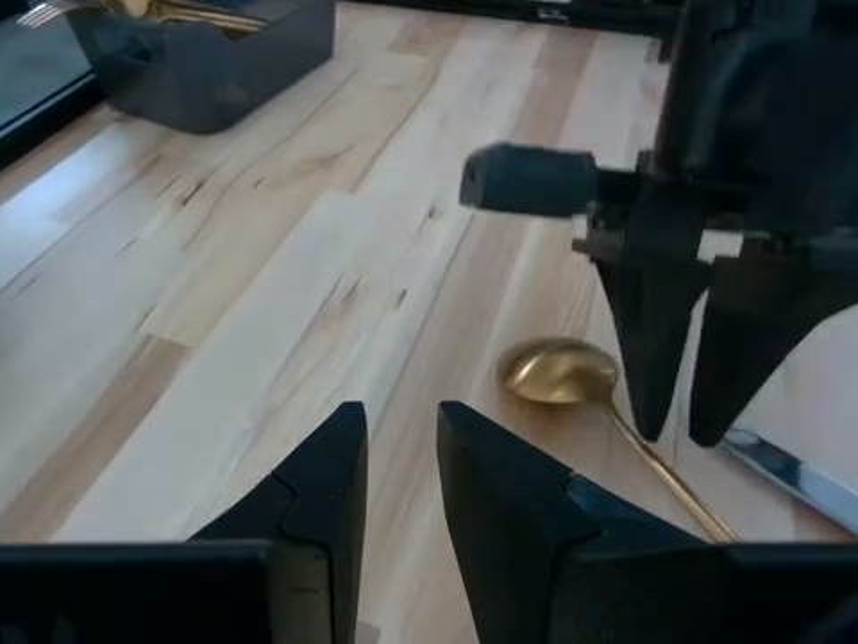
Question: Is the silver blade at column 846, row 507's pixel x-coordinate greater than half the image width?
Answer: Yes.

Question: Were the silver blade at column 846, row 507 and the spoon at column 555, row 369 swapped, would the camera then see the silver blade at column 846, row 507 to the right or left of the spoon at column 555, row 369?
Answer: Left.

Question: Looking from the bottom of the picture upward, is the silver blade at column 846, row 507 seen later than the spoon at column 555, row 369?
Answer: No.

Question: If I draw an arrow from the spoon at column 555, row 369 to the gripper, does it point right or left?
Answer: Left.

